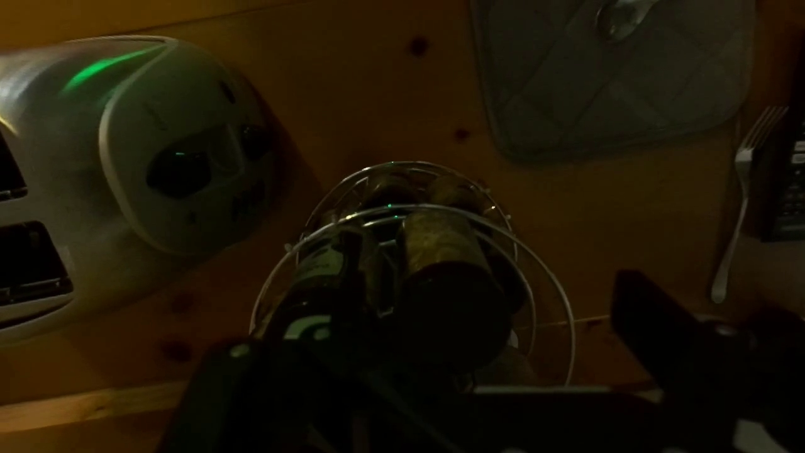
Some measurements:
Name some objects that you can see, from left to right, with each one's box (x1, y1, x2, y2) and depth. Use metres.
1. silver toaster: [0, 36, 276, 344]; 0.216 m
2. dark glass bottle: [264, 228, 367, 343]; 0.191 m
3. dark glass bottle: [360, 171, 423, 243]; 0.307 m
4. dark glass bottle: [394, 211, 511, 373]; 0.176 m
5. dark glass bottle: [427, 175, 483, 216]; 0.334 m
6. gray quilted pot holder: [472, 0, 755, 160]; 0.372 m
7. metal fork: [711, 106, 788, 303]; 0.395 m

